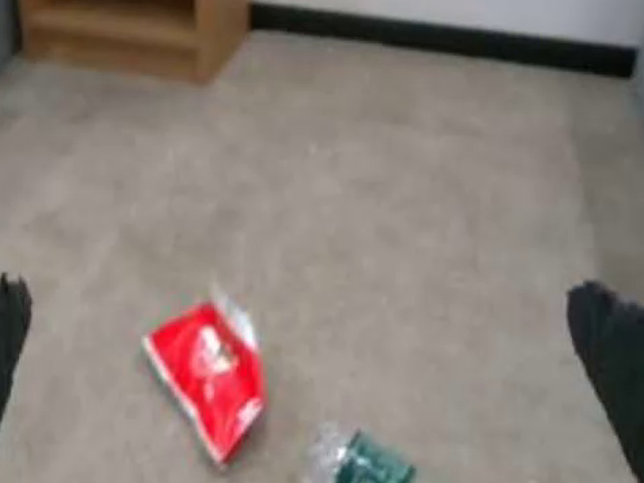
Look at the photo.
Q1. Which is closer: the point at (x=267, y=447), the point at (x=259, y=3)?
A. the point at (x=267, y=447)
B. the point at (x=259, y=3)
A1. A. the point at (x=267, y=447)

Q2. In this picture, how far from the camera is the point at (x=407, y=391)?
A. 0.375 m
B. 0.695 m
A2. B. 0.695 m

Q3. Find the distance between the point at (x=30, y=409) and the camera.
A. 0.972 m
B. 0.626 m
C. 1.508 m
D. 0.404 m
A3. B. 0.626 m

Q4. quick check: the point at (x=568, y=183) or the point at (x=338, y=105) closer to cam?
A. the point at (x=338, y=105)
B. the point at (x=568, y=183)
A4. B. the point at (x=568, y=183)

